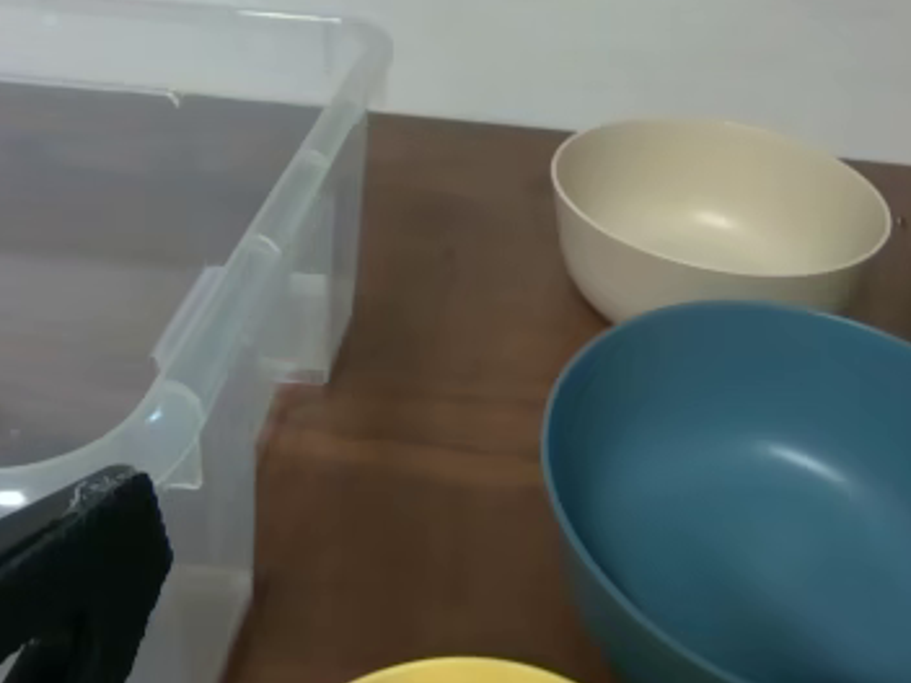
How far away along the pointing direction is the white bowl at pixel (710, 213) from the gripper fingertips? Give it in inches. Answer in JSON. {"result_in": 15.0}
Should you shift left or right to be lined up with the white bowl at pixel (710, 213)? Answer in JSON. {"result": "right"}
